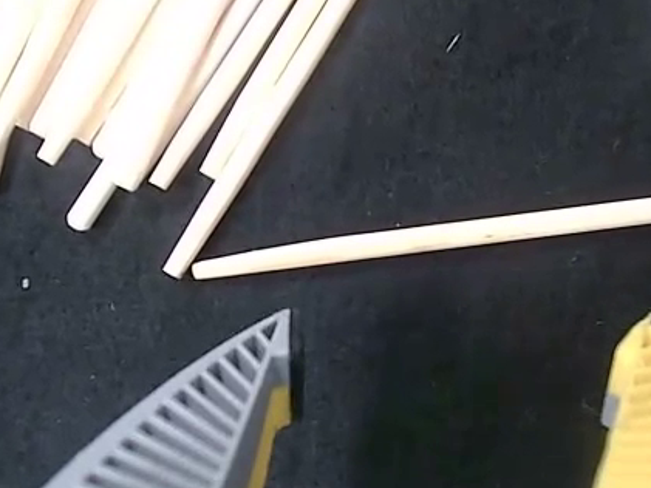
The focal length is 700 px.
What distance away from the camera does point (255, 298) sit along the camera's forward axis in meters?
0.162

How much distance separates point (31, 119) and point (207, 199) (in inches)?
1.92

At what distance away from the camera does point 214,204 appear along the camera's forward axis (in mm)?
163

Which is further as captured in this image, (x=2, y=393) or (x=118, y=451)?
(x=2, y=393)

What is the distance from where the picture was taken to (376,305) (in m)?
0.159

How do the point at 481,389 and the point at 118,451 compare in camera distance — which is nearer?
the point at 118,451

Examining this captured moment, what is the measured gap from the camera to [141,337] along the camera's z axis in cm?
16.4

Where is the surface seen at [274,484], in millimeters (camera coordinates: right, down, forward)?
(-11, 53, 156)

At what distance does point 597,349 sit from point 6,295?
0.136 metres

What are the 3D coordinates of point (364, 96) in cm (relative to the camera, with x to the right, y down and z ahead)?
(0.9, -3.5, 16.6)

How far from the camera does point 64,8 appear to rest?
0.171m

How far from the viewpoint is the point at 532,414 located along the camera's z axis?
6.00 inches

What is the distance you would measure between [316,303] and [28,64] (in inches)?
3.56

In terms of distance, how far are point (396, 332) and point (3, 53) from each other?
116 mm

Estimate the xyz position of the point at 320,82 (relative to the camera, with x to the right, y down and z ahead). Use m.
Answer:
(-0.001, -0.039, 0.168)

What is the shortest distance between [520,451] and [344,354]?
0.141 ft

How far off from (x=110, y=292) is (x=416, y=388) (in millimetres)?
74

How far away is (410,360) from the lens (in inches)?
6.17

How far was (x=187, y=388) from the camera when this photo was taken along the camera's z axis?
11.2 centimetres

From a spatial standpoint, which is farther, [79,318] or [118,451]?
[79,318]

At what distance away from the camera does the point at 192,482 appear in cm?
9.3
